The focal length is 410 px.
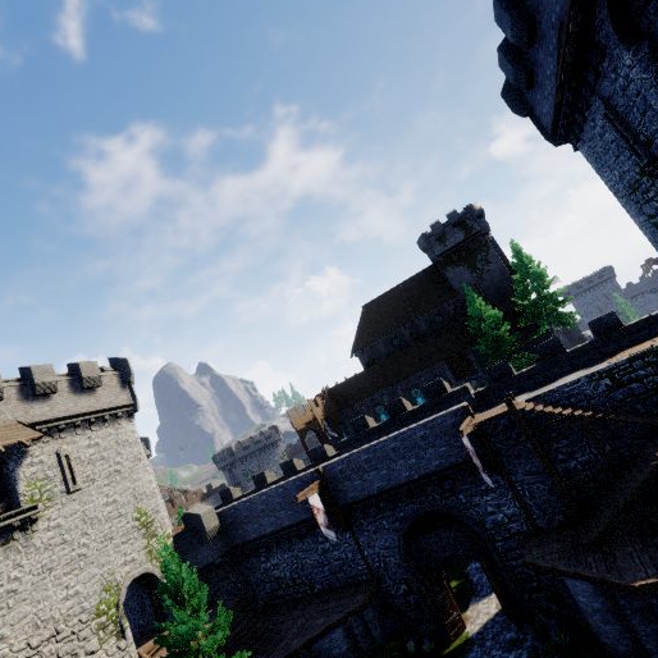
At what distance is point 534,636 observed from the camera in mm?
19768

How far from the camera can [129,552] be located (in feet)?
79.2

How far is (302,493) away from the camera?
23.5m

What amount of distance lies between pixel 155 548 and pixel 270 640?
8.86 meters

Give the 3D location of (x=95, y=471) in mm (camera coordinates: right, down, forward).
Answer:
(-14469, 8787, 24607)

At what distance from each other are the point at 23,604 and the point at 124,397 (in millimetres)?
12567

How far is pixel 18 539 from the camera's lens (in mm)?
19834

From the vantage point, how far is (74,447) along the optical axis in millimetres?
24241

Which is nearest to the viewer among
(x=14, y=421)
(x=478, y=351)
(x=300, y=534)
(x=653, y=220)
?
(x=653, y=220)

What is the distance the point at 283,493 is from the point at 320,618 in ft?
23.2

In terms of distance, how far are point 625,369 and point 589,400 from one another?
208 cm

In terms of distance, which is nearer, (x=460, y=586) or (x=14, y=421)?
(x=14, y=421)

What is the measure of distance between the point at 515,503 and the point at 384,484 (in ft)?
22.2

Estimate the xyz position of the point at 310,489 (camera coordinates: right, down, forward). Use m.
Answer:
(-1.18, 9.43, 24.42)

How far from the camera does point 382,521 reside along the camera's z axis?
25075 millimetres

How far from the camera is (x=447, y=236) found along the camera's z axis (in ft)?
163

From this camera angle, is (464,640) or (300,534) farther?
(300,534)

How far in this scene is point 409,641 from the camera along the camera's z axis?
75.7 ft

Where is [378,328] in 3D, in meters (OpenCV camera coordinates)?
(6.29, -0.16, 54.36)

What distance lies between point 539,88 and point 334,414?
1583 inches

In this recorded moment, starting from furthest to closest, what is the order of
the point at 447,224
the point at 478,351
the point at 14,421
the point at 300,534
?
1. the point at 447,224
2. the point at 478,351
3. the point at 300,534
4. the point at 14,421

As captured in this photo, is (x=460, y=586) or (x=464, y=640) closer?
(x=464, y=640)

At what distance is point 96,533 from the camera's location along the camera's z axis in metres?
23.1
